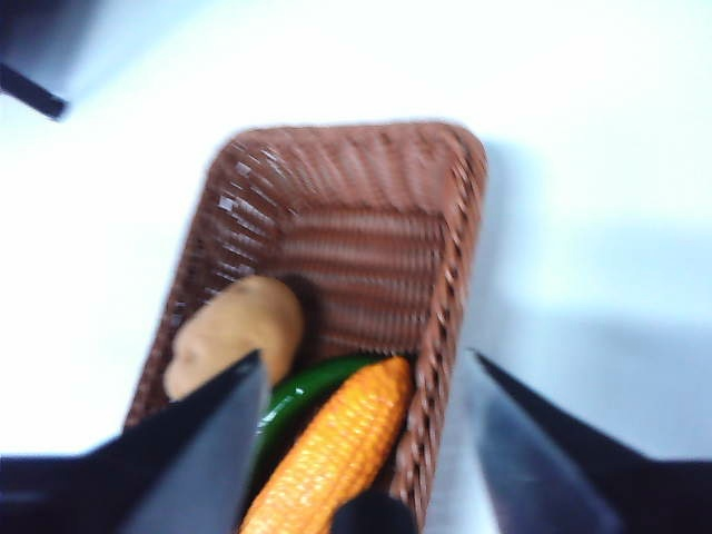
After exchanging the positions of the potato and the corn, would the camera see the corn as the nearer of the two?
No
Would moving the gripper left in the camera's view bring it closer to the potato?
Yes
